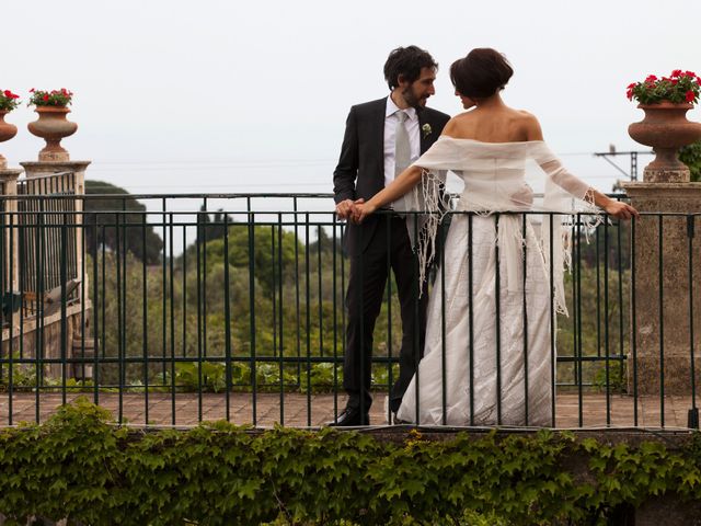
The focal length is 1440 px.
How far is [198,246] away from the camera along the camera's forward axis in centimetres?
834

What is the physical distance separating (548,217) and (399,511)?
1693 mm

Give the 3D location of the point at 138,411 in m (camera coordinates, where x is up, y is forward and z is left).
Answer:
(-0.91, 8.84, 1.30)

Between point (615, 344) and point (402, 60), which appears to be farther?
point (615, 344)

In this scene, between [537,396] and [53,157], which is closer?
[537,396]

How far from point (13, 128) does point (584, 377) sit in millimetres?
14547

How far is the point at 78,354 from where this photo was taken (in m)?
19.1

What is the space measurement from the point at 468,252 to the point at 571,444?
1093mm

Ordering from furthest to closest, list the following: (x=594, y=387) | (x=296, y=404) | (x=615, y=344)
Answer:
(x=615, y=344) → (x=594, y=387) → (x=296, y=404)

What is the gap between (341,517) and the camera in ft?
24.2

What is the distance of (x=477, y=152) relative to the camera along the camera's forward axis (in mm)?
7262

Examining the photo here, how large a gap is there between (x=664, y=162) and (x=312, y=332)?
36.2 meters

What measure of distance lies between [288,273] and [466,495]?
66573 millimetres

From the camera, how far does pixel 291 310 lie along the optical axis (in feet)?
190

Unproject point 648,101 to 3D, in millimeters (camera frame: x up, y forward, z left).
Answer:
(1093, 9766, -2019)

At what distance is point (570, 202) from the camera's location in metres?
7.45

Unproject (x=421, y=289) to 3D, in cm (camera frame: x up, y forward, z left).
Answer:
(-14, 755, -37)

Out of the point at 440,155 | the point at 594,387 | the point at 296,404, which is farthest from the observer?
the point at 594,387

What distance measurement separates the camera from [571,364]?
44688 millimetres

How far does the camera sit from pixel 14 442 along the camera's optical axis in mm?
7594

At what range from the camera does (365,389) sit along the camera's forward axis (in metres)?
7.68

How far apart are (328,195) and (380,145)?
7.14 ft

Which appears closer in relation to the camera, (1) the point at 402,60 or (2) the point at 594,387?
(1) the point at 402,60
